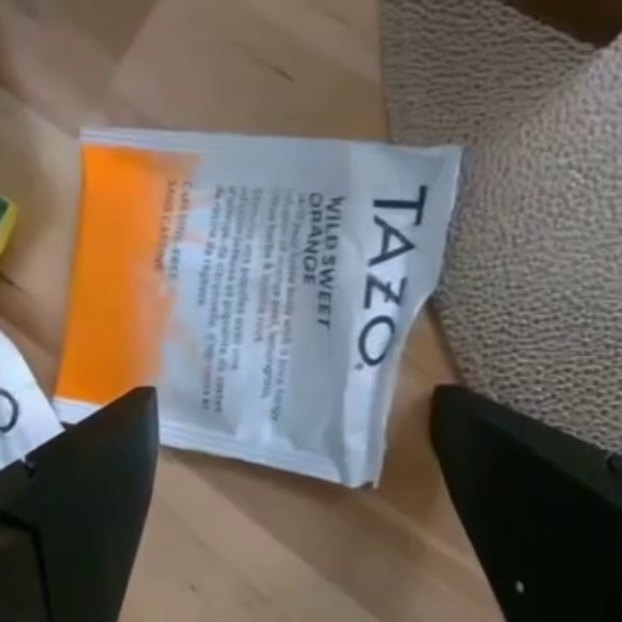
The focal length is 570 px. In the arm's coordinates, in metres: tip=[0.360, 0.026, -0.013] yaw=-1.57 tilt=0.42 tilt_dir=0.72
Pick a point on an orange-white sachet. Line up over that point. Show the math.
Orange-white sachet: at (242, 298)
Going straight down, the gripper lands at: (307, 408)
Offset right in the image ≈ -0.011 m
Offset up in the image ≈ 0.022 m
Image right, in the arm's axes = (cos(yaw), sin(yaw)) = (cos(-1.57), sin(-1.57)) = (0.001, -1.000)
Image up, in the arm's axes = (-sin(yaw), cos(yaw)) = (1.000, 0.001)
Move = offset right × image right + offset up × image up = -0.011 × (0.001, -1.000) + 0.022 × (1.000, 0.001) = (0.022, 0.011) m
Goal = tip + move = (0.360, 0.026) + (0.022, 0.011) = (0.382, 0.037) m
Length of the move = √(0.022² + 0.011²) = 0.025 m
Lined up already (within 0.02 m)? 0.025 ≥ 0.02, so no
